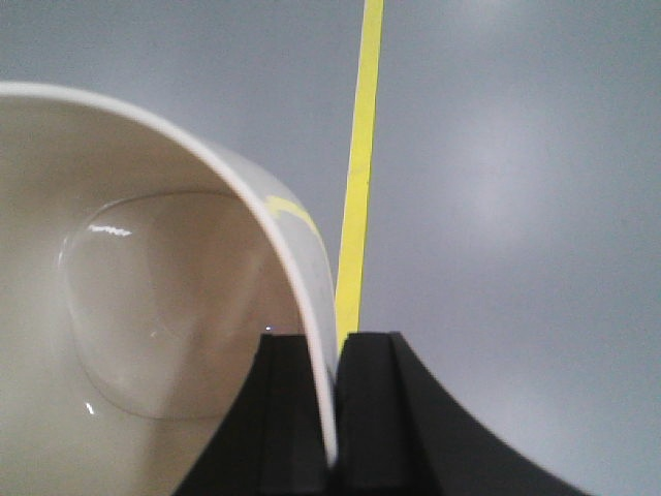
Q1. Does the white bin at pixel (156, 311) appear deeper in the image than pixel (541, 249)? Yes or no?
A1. No.

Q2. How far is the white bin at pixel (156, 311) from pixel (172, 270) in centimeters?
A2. 2 cm.

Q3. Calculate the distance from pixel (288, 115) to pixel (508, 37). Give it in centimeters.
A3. 67 cm.

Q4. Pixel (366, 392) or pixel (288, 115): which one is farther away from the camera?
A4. Pixel (288, 115).

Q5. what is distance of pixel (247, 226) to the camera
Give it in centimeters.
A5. 19 cm.

